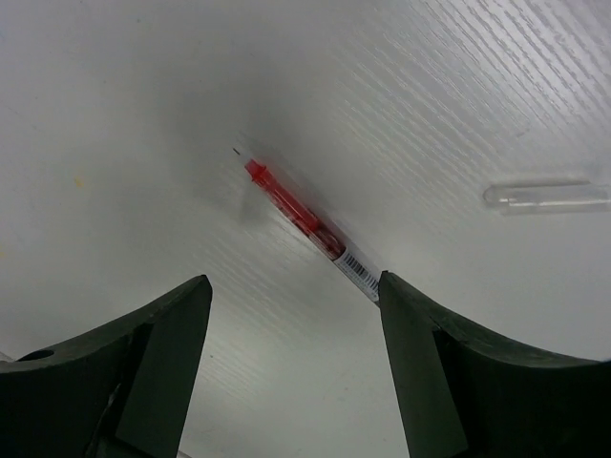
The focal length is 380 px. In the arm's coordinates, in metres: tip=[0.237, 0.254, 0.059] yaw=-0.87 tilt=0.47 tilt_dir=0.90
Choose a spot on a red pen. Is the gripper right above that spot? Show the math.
Red pen: at (300, 215)
Spot straight below the gripper: (302, 246)
Gap right in the image ≈ 0.000 m
Gap up in the image ≈ 0.018 m
Image right, in the arm's axes = (cos(yaw), sin(yaw)) = (cos(-0.87), sin(-0.87)) = (0.645, -0.764)
Image up, in the arm's axes = (-sin(yaw), cos(yaw)) = (0.764, 0.645)
Move = gap right × image right + gap up × image up = 0.000 × (0.645, -0.764) + 0.018 × (0.764, 0.645) = (0.014, 0.012) m
Goal = tip + move = (0.237, 0.254) + (0.014, 0.012) = (0.251, 0.266) m
Length of the move = √(0.014² + 0.012²) = 0.018 m
Lined up (within 0.02 m)? 0.018 < 0.02, so yes
